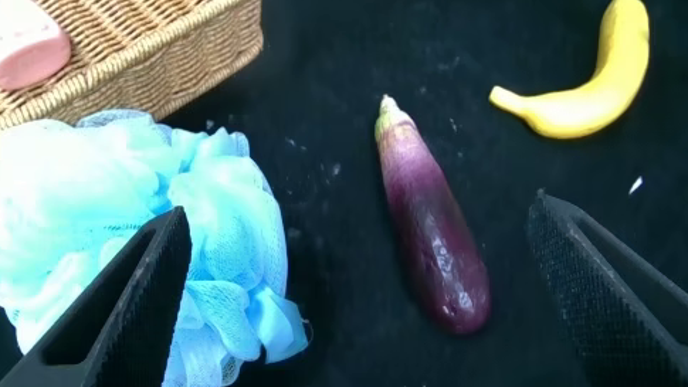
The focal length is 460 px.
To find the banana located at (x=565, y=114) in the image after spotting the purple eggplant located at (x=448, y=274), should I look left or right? right
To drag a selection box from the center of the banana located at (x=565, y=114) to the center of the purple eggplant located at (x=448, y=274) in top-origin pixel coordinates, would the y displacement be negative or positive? positive
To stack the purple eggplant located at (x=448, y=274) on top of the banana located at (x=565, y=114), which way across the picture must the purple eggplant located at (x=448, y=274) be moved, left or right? right
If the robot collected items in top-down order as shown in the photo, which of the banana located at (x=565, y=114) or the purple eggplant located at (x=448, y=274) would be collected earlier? the banana
